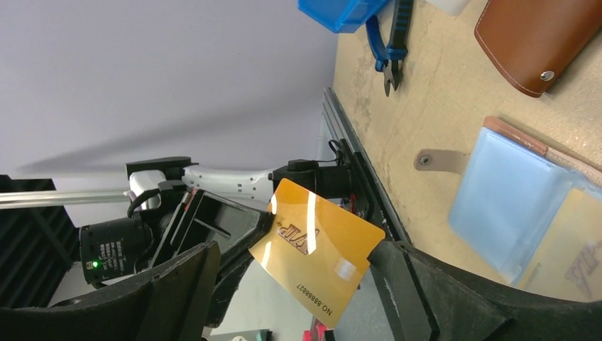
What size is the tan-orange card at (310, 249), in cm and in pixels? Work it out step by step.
Real span: about 5.2 cm
Opposite edges: (288, 291), (335, 204)
Span in the image = sqrt((335 - 288)^2 + (291 - 204)^2) = 99 px
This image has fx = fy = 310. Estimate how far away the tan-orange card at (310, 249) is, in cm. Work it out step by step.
Depth = focal length * real span / span in the image = 310 * 5.2 / 99 = 16.3 cm
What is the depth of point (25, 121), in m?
0.75
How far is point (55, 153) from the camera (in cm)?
82.2
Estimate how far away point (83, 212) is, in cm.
105.4
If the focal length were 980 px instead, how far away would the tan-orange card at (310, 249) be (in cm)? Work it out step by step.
Depth = focal length * real span / span in the image = 980 * 5.2 / 99 = 51.5 cm
